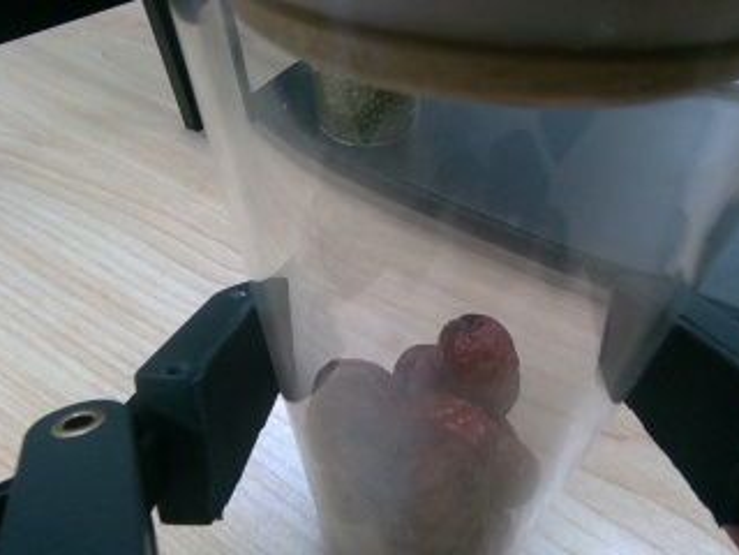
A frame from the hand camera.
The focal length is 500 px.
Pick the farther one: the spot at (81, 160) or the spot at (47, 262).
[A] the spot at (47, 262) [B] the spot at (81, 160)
[B]
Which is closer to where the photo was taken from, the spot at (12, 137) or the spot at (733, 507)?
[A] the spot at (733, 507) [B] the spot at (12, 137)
[A]
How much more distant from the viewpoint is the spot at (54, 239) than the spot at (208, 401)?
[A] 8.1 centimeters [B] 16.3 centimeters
[B]
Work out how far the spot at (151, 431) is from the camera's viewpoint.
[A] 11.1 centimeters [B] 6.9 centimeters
[B]
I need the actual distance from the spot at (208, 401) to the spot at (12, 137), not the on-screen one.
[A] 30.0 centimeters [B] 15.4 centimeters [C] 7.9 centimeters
[A]
